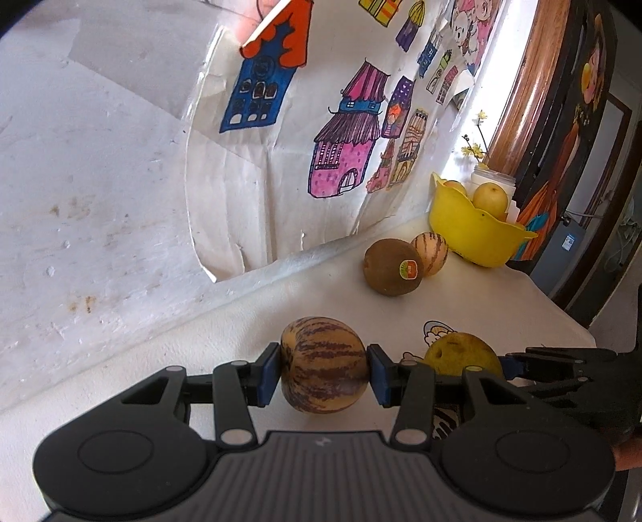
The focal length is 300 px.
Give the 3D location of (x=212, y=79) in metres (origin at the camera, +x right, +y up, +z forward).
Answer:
(-0.048, 0.086, 0.102)

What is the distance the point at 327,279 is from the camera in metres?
0.269

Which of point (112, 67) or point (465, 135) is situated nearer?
point (112, 67)

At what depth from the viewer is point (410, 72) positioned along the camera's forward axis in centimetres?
20.4

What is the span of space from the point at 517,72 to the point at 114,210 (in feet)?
2.303

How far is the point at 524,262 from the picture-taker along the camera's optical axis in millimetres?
1125

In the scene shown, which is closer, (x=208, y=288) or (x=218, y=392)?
(x=218, y=392)

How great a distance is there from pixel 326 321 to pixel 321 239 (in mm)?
105

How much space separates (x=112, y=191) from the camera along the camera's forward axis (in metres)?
0.096

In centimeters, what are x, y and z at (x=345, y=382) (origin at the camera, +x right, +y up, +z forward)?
(1.0, -4.7, 12.9)

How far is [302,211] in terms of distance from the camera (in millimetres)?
203

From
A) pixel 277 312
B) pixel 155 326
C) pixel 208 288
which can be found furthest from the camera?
pixel 277 312

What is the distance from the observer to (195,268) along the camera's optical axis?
16.3 cm

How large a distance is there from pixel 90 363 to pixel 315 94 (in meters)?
0.197

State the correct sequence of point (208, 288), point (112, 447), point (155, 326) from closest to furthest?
point (112, 447)
point (155, 326)
point (208, 288)

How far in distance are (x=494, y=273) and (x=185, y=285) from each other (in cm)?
49.7

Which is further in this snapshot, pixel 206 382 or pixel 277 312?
pixel 277 312

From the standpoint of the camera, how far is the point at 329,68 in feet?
0.474

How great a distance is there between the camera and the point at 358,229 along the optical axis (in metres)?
0.300

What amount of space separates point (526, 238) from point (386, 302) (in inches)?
12.26

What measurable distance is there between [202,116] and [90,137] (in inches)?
2.03

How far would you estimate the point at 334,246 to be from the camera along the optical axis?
11.48 inches

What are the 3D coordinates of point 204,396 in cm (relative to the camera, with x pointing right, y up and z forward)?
(-4.2, -4.1, 9.2)
